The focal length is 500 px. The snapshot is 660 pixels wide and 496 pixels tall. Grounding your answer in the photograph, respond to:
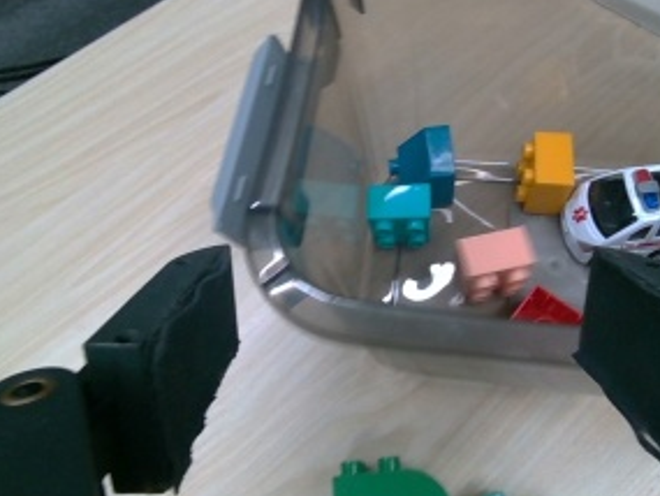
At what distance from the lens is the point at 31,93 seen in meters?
0.381

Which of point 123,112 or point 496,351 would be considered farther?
point 123,112

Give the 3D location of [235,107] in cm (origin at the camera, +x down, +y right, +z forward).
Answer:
(-9.4, -6.3, 34.4)

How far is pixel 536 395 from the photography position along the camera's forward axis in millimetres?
234

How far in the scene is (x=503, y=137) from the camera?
29.9 cm

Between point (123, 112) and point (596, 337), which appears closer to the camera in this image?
point (596, 337)

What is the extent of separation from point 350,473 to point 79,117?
302mm

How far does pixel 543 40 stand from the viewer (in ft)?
1.074

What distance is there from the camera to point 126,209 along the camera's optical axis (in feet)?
1.051

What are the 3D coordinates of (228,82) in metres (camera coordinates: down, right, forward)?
(-0.115, -0.070, 0.356)

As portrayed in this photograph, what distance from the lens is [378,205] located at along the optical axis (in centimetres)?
25.1

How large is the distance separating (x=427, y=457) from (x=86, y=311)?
20.3 centimetres

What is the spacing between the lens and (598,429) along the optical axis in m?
0.223

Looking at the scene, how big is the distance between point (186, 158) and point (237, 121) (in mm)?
151

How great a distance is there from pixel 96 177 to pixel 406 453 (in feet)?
0.840

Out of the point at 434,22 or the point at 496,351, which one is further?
the point at 434,22

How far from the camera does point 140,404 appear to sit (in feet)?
0.221

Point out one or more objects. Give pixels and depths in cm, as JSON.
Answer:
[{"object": "pink brick", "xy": [494, 263], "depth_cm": 22.4}, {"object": "toy police car", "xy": [642, 207], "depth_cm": 22.2}, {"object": "orange brick", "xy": [550, 170], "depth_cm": 24.6}]
